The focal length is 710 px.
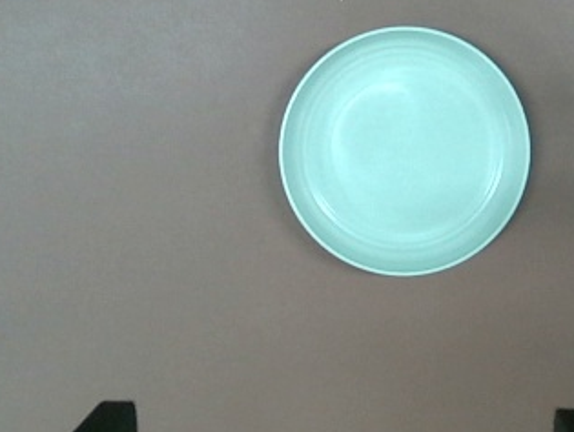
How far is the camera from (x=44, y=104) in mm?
573

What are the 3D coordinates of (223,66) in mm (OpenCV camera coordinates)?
(-47, -114, 545)

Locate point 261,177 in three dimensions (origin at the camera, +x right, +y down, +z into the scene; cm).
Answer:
(-1.9, -3.0, 56.1)

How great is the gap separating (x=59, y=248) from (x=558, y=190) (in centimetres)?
39.7

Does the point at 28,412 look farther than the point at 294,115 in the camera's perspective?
Yes

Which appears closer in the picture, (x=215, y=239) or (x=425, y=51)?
(x=425, y=51)

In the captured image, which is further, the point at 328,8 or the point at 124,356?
the point at 124,356

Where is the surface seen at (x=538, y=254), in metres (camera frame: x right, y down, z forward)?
(0.196, 0.030, 0.534)

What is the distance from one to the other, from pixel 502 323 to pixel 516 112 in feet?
0.56

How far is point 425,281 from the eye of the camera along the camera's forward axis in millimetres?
555

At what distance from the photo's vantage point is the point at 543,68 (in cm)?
50.5

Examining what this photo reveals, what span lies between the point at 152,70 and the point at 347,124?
0.15 m

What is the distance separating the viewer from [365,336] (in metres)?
0.57

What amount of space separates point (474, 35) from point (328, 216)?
17.6cm

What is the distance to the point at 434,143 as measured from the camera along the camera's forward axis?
20.80 inches

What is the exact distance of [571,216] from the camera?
523 mm

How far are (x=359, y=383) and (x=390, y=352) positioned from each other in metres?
0.04

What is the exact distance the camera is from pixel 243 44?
1.769 feet

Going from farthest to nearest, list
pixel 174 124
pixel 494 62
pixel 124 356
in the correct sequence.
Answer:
pixel 124 356
pixel 174 124
pixel 494 62

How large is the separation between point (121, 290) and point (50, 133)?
13.5 cm

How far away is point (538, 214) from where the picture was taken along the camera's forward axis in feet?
1.73

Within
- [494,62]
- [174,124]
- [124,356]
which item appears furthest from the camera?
[124,356]

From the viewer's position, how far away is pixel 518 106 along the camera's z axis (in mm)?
498
